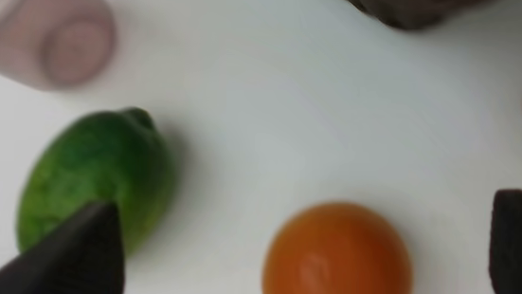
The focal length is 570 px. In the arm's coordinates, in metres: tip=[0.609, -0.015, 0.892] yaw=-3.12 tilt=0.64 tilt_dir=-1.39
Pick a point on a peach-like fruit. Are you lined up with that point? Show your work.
Peach-like fruit: pixel (337, 254)
Spot straight below the gripper: (335, 220)
Gap right in the picture ≈ 0.001 m
Gap up in the picture ≈ -0.014 m
Picture right, in the arm's axes = (cos(yaw), sin(yaw)) = (cos(-3.12), sin(-3.12)) = (-1.000, -0.022)
Picture up, in the arm's axes = (-sin(yaw), cos(yaw)) = (0.022, -1.000)
Move = gap right × picture right + gap up × picture up = 0.001 × (-1.000, -0.022) + (-0.014) × (0.022, -1.000) = (-0.001, 0.014) m
Goal = tip + move = (0.609, -0.015) + (-0.001, 0.014) = (0.608, -0.001) m
Length of the move = √((-0.001)² + 0.014²) = 0.014 m
Lined up (within 0.02 m)? 0.014 < 0.02, so yes
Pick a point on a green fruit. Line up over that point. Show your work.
Green fruit: pixel (88, 175)
Spot straight below the gripper: (335, 220)
Gap right in the picture ≈ -0.110 m
Gap up in the picture ≈ 0.021 m
Picture right, in the arm's axes = (cos(yaw), sin(yaw)) = (cos(-3.12), sin(-3.12)) = (-1.000, -0.022)
Picture up, in the arm's axes = (-sin(yaw), cos(yaw)) = (0.022, -1.000)
Move = gap right × picture right + gap up × picture up = -0.110 × (-1.000, -0.022) + 0.021 × (0.022, -1.000) = (0.110, -0.019) m
Goal = tip + move = (0.609, -0.015) + (0.110, -0.019) = (0.719, -0.034) m
Length of the move = √(0.110² + (-0.019)²) = 0.112 m
Lined up to begin with (within 0.02 m)? 0.112 ≥ 0.02, so no
